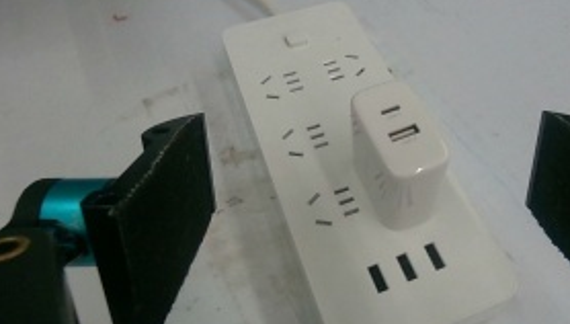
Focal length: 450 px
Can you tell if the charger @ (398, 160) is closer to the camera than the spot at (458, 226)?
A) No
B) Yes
B

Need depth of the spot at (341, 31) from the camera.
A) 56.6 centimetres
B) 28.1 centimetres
B

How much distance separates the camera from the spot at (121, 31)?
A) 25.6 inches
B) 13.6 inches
B

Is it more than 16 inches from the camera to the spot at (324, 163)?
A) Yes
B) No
B

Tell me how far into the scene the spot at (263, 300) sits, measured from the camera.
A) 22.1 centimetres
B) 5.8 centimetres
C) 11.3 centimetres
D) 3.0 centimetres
A

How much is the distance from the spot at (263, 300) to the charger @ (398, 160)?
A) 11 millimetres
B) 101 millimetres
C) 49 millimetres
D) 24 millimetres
B

